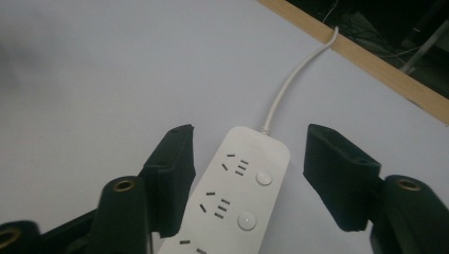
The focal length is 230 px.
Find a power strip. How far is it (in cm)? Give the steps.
Pixel: (231, 202)
Edges: (198, 185), (267, 224)
Size in the image = sqrt((267 - 198)^2 + (224 - 185)^2) = 79 px
Real size: about 6.5 cm
Distance from the camera = focal length * real size / size in the image = 230 * 6.5 / 79 = 18.9 cm
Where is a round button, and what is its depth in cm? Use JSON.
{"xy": [247, 219], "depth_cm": 18.5}
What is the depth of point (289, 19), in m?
0.44
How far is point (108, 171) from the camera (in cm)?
22.9
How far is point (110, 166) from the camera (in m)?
0.23
